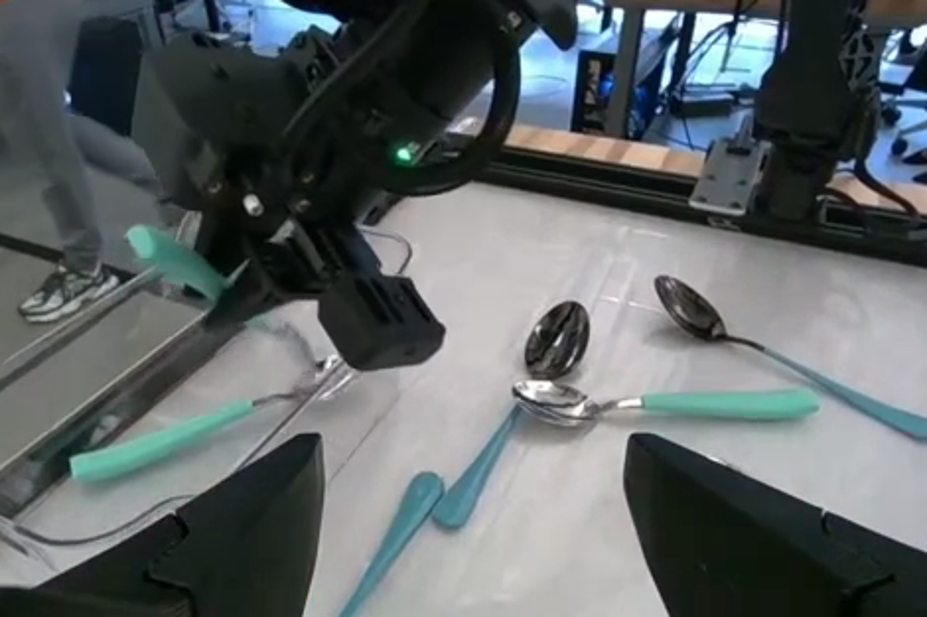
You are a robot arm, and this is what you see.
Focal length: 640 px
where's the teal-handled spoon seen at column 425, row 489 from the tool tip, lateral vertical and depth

Should be 0.6 centimetres left, 14.8 centimetres down and 22.7 centimetres forward.

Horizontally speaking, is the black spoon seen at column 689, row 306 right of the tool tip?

Yes

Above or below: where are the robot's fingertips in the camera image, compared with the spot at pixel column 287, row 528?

In the camera image, the robot's fingertips are above the spot at pixel column 287, row 528.

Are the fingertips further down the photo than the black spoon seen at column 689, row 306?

Yes.

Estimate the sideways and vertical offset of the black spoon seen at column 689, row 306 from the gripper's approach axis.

To center the black spoon seen at column 689, row 306 on the tool axis, the gripper moves 19.2 centimetres right and 7.6 centimetres down.

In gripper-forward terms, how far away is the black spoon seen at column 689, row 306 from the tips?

About 36.3 centimetres along the axis.

